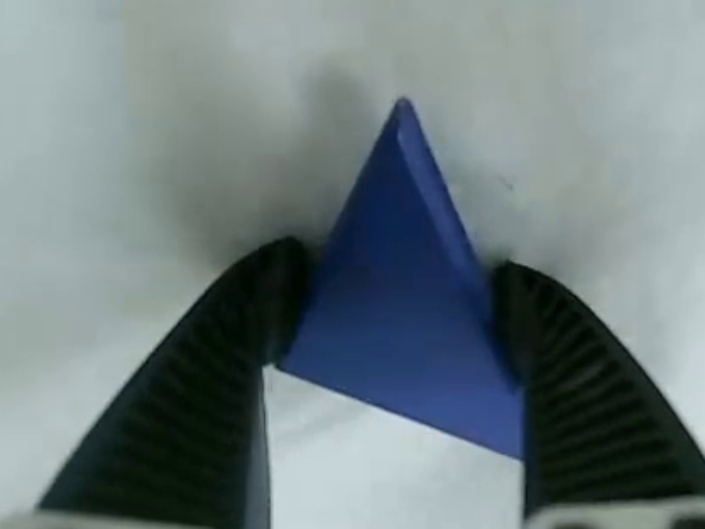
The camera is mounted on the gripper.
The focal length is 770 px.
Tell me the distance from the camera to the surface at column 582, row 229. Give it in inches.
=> 4.7 inches.
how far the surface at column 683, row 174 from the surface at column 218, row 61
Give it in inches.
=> 2.8 inches.
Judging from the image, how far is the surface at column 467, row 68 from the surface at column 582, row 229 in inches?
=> 1.3 inches.
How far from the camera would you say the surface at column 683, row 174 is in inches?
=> 4.5 inches.
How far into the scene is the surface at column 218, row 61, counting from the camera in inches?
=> 3.8 inches.
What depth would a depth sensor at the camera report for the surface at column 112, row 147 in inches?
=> 4.1 inches.
